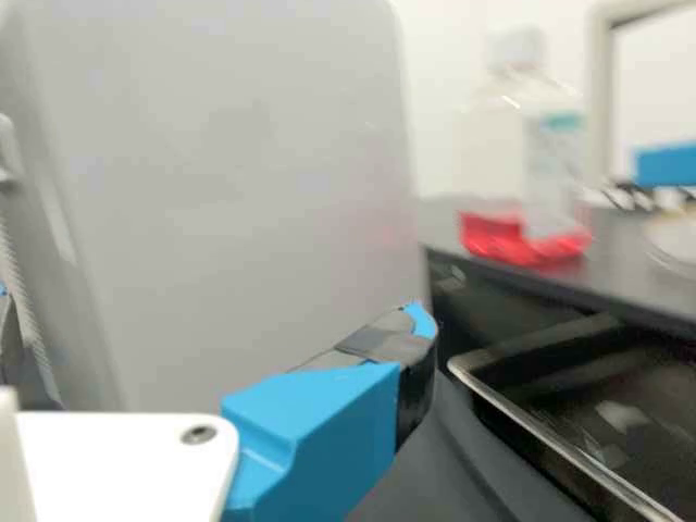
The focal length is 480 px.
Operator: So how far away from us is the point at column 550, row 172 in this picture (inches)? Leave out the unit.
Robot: 12.6
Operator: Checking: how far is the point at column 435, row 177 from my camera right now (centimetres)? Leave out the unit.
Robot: 110.3
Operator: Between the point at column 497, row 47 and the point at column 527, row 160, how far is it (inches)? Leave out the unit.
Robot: 3.5
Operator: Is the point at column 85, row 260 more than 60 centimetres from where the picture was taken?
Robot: No.
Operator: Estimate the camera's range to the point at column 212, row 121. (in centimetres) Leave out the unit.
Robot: 28.6
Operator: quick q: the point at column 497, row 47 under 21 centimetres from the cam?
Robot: No.
